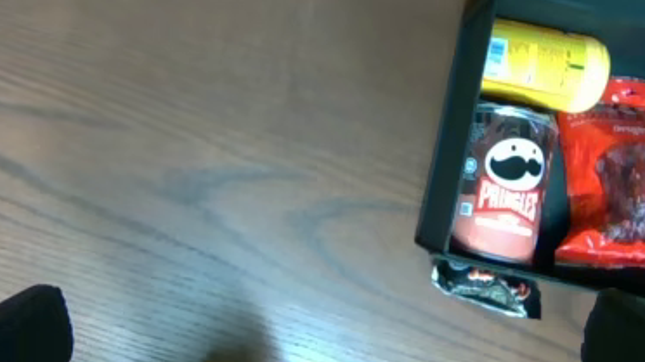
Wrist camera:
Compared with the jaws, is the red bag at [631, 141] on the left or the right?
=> right
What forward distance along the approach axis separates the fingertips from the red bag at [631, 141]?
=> 0.284 m
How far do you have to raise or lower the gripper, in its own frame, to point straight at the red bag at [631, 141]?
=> down by 0.120 m
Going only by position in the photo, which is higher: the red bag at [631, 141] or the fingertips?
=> the red bag at [631, 141]
